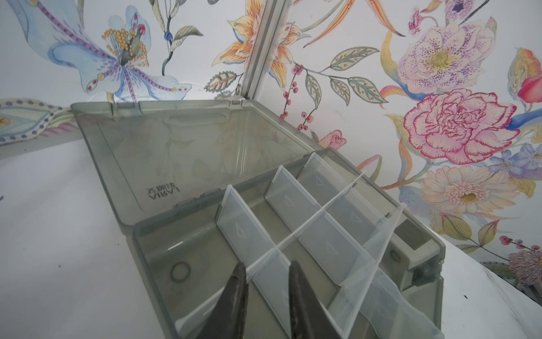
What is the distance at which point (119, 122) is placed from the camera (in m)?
0.230

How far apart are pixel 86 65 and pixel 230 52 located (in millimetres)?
253

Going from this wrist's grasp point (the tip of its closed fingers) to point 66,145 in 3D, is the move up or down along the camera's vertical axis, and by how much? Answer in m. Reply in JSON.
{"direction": "up", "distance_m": 0.070}

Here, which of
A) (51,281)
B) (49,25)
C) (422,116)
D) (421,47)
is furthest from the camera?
(422,116)

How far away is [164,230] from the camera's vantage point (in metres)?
0.145

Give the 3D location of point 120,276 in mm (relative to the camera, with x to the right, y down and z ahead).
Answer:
(-109, 77, 140)

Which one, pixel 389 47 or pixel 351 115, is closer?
pixel 389 47

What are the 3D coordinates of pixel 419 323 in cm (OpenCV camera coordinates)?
(12.0, 11.7, 15.0)

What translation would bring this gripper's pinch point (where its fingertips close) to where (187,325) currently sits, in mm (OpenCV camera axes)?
(-42, 27, 2)

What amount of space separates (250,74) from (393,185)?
16.76 inches

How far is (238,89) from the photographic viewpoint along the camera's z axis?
0.503 meters

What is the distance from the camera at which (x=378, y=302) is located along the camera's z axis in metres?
0.168

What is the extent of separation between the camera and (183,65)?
336 millimetres

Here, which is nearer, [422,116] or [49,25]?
[49,25]

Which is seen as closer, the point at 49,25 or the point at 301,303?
the point at 301,303

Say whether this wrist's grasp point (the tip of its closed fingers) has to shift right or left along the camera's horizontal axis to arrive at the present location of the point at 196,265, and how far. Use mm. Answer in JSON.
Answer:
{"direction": "left", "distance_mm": 62}

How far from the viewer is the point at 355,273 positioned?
0.573ft

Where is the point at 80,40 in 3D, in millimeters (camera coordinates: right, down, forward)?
(-209, -130, 211)

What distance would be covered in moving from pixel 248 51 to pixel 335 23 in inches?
7.55

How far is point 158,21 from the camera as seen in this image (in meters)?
0.265

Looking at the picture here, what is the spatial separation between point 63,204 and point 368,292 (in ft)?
0.898

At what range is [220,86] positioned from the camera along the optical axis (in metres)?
0.447

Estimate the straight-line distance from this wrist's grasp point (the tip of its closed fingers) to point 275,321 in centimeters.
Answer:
9.3

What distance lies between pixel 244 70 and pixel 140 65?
0.249m

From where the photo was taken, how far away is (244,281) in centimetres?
8.3

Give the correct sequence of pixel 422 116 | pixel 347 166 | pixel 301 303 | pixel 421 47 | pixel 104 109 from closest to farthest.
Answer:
pixel 301 303, pixel 104 109, pixel 347 166, pixel 421 47, pixel 422 116

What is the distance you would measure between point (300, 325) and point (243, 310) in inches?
1.17
